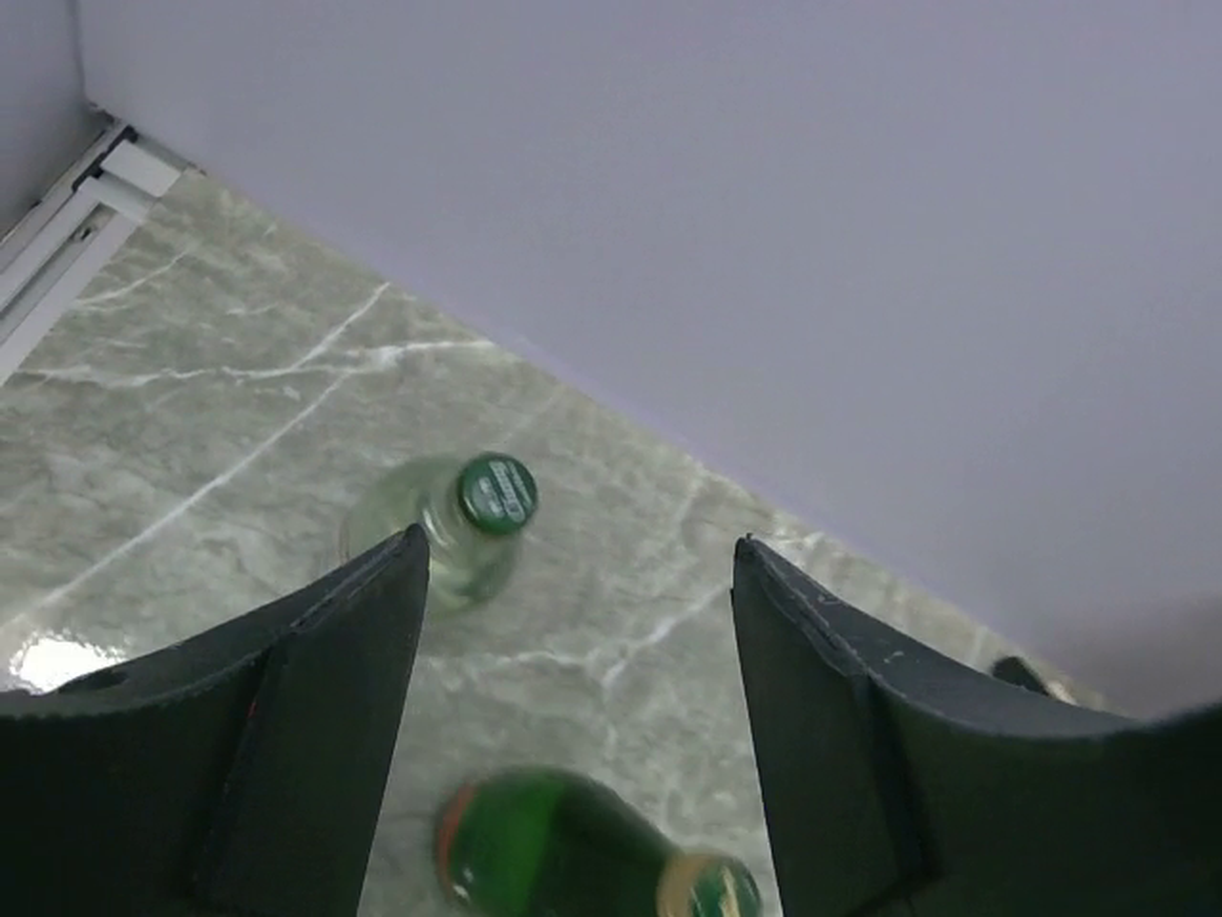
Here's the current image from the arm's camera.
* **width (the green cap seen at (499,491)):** 2.6 centimeters
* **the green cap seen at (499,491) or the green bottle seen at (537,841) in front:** the green cap
